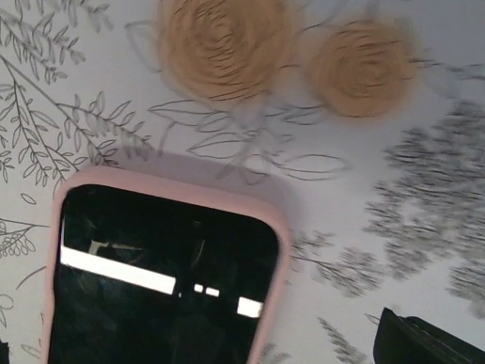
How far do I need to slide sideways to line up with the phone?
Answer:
The lateral shift required before the jaws line up with the phone is 1.0 cm left.
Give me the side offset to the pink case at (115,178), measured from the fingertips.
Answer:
The off-center distance of the pink case from the gripper centerline is 2.6 cm left.
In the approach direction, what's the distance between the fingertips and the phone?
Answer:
Measured along the approach axis, the fingertips are short of the phone by 3.5 cm.
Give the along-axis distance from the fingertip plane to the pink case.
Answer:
Counting only the direction the gripper points, the pink case is ahead of the jaw tips by 4.3 cm.
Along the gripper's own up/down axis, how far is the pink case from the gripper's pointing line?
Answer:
The up/down offset of the pink case from the tool axis, in the gripper's frame, is 2.5 cm up.
